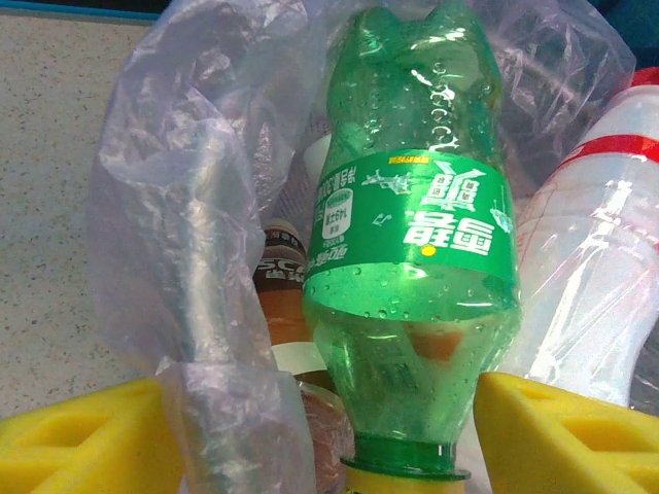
What's the camera depth reading for the surface at (141, 286)? A rough figure will do.
=> 8 centimetres
For the surface at (380, 458) and the surface at (436, 118), whose distance to the camera is larger?
=> the surface at (436, 118)
Find the distance between the surface at (426, 84) and the camera. A rough figure will do.
=> 12 centimetres
So how far away from us is the surface at (594, 292) in this picture? A rough figure will do.
=> 14 centimetres
I'd like the distance from the camera to the surface at (411, 81). A rough figure will do.
=> 12 centimetres
